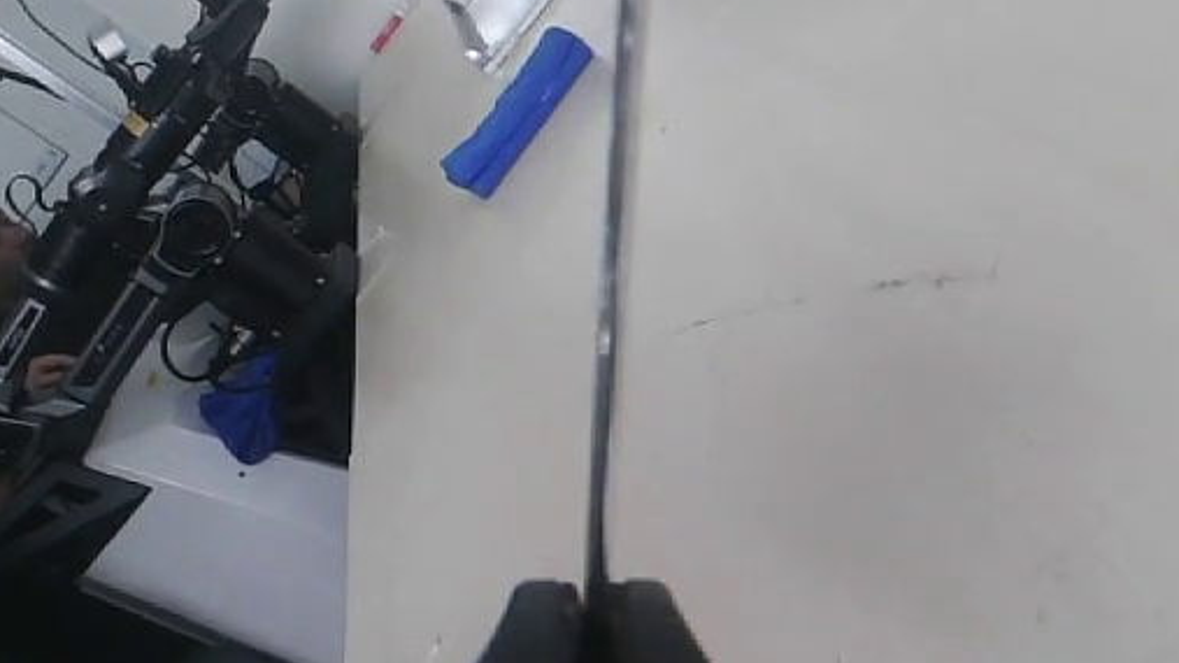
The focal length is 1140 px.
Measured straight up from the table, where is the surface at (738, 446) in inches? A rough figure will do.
Relative to the table, the height of the surface at (738, 446) is 0 inches.

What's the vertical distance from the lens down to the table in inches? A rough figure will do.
The camera is 9 inches above the table.

